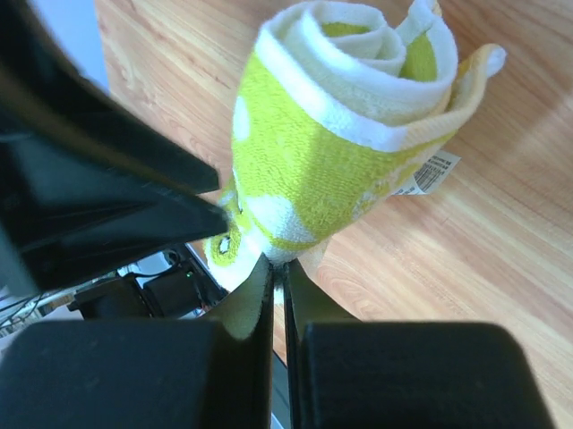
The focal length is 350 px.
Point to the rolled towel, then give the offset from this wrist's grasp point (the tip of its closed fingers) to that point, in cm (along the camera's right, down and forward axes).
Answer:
(331, 152), offset (1.4, -3.7, -5.6)

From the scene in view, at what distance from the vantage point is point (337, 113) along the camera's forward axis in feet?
0.289

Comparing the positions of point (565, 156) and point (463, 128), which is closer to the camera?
point (565, 156)

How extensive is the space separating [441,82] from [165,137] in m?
0.126

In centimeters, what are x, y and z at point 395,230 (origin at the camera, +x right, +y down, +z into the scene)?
(6.2, 0.9, 19.0)

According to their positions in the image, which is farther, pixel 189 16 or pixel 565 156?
pixel 189 16

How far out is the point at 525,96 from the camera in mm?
122

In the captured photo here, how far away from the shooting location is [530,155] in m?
0.128

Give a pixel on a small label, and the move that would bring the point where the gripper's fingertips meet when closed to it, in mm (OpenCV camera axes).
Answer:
[434,170], offset (69, -40, 6)

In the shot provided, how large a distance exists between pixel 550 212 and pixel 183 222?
0.476 feet

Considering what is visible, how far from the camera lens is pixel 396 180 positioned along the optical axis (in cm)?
10.4

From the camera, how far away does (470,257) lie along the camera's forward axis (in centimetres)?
16.2

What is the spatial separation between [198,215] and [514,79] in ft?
0.431

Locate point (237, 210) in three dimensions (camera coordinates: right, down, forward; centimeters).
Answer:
(-1.8, -0.1, 14.3)

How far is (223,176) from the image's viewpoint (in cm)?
32.3

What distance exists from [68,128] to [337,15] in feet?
0.311

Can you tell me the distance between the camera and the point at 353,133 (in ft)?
0.293

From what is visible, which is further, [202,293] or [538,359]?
[202,293]

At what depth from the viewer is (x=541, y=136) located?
4.84 inches
